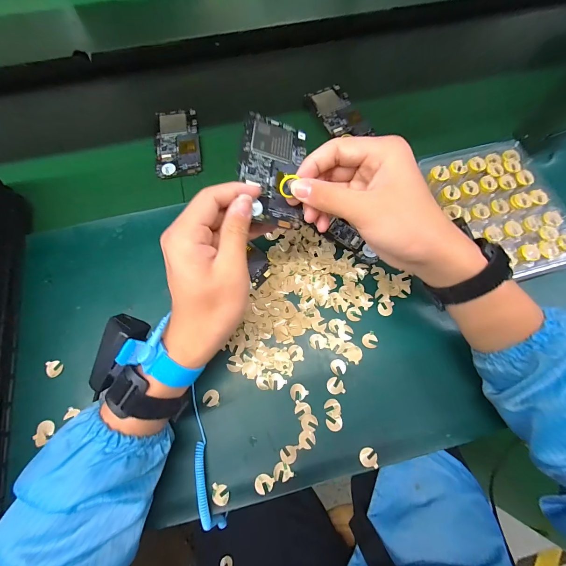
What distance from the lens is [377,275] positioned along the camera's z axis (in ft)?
1.168

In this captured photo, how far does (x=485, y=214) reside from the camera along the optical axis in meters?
0.337

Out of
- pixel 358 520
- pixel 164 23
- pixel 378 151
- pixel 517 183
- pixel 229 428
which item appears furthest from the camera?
pixel 164 23

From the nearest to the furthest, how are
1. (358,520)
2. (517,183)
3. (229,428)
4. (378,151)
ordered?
(378,151)
(229,428)
(517,183)
(358,520)

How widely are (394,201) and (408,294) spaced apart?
166mm

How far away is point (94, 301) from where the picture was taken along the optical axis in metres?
0.348

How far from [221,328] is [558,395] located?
0.279m

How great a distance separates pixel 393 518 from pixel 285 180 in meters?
0.482

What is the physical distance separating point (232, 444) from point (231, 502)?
1.95 inches

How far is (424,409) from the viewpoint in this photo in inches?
12.20

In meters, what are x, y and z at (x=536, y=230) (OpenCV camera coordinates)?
(0.292, -0.060, 0.331)

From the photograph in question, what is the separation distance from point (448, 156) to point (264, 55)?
2.566 feet

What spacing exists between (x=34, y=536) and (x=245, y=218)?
0.905 ft

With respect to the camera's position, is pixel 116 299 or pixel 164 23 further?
pixel 164 23

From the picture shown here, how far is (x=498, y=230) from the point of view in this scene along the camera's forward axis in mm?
332

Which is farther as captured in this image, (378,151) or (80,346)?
(80,346)

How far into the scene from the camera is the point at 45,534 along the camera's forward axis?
202 millimetres

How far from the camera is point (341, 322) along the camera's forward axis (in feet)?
1.109

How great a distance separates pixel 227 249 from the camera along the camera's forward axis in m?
0.231

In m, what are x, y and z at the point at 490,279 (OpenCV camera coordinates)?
(0.166, -0.003, 0.230)

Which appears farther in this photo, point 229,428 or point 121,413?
point 229,428

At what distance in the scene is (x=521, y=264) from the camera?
32.0 cm

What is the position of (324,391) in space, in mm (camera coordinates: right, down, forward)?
(46, 119, 315)
